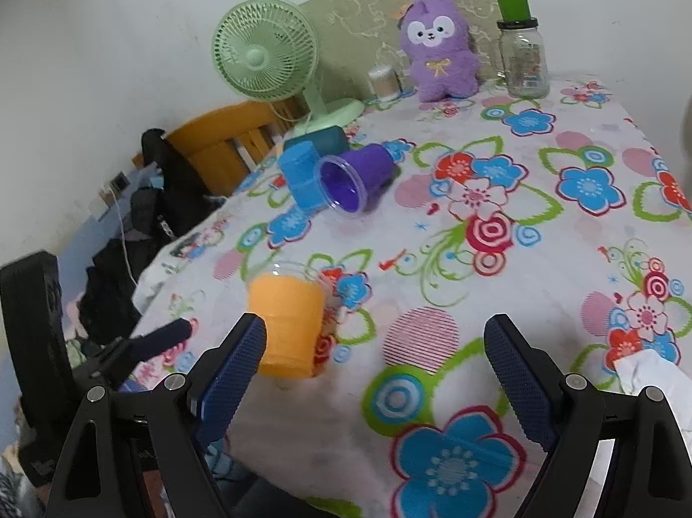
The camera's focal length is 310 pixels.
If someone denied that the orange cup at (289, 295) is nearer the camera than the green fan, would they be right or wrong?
Wrong.

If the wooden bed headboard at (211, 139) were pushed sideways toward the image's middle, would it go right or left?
Right.

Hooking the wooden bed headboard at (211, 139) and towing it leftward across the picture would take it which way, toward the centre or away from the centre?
Away from the centre.

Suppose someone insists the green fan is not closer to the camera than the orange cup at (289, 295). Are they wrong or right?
Right.

